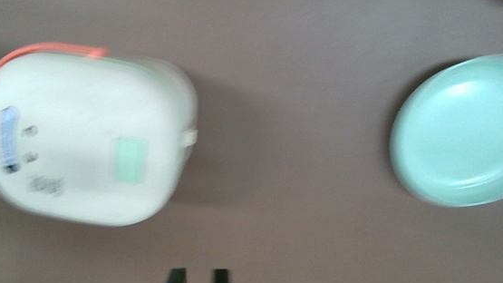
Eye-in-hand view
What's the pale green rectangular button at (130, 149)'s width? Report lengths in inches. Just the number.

1.1

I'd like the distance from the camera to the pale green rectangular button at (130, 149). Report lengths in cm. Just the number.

32.6

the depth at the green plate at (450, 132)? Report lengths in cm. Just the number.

46.6

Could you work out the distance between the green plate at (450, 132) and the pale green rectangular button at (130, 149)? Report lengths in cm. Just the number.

41.7

